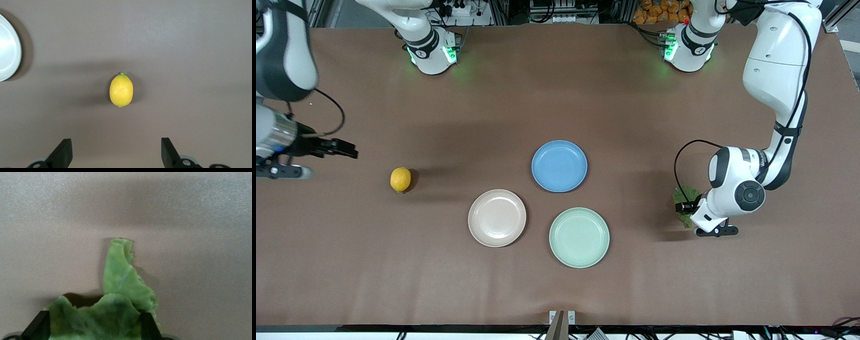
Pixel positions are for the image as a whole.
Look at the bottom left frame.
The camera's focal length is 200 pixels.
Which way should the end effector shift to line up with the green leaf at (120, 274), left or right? Right
